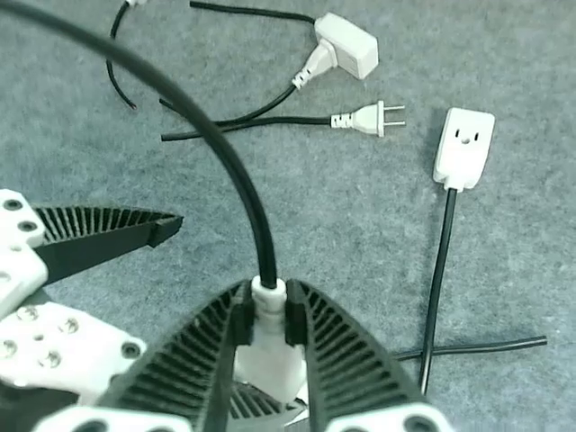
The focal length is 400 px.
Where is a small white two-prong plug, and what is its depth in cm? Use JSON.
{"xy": [369, 121], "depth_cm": 28.6}
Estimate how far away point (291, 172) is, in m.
0.293
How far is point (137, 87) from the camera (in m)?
0.344
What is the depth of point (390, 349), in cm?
24.4
